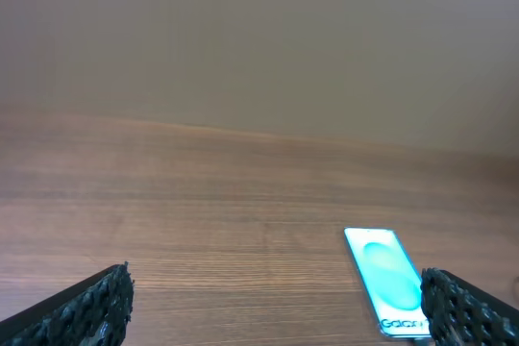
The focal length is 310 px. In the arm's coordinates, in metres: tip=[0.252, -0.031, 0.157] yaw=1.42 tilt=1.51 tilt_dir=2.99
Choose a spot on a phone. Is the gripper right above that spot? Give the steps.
Phone: pixel (390, 277)
Where the gripper would land: below the image
Offset right in the image ~ 0.146 m
Offset up in the image ~ 0.173 m
Image right, in the arm's axes = (cos(yaw), sin(yaw)) = (cos(1.42), sin(1.42)) = (0.150, 0.989)
Image up, in the arm's axes = (-sin(yaw), cos(yaw)) = (-0.989, 0.150)
Move = offset right * image right + offset up * image up = 0.146 * (0.150, 0.989) + 0.173 * (-0.989, 0.150) = (-0.149, 0.170) m
New position = tip + move = (0.252, -0.031) + (-0.149, 0.170) = (0.103, 0.139) m
Length of the move = sqrt((-0.149)**2 + 0.170**2) = 0.226 m
Lined up (within 0.02 m)? 0.226 >= 0.02, so no
